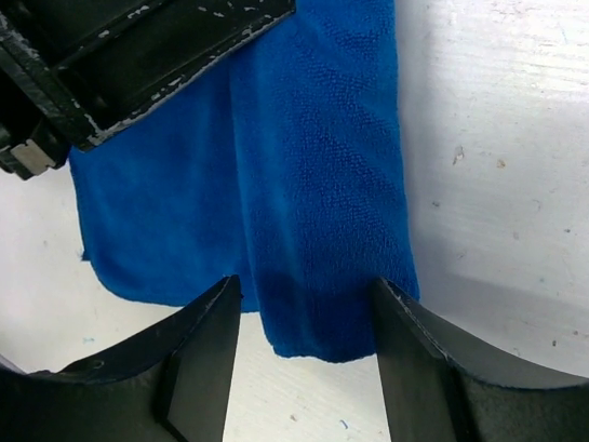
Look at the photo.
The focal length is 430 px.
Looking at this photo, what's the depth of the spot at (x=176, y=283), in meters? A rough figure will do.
0.24 meters

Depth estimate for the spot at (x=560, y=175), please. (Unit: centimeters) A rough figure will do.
14 centimeters

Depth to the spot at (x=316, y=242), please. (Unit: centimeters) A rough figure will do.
15 centimeters

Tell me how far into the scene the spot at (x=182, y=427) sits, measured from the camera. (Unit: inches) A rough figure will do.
3 inches

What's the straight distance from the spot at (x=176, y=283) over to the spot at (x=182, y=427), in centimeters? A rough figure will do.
16 centimeters

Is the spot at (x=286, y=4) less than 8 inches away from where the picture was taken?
Yes

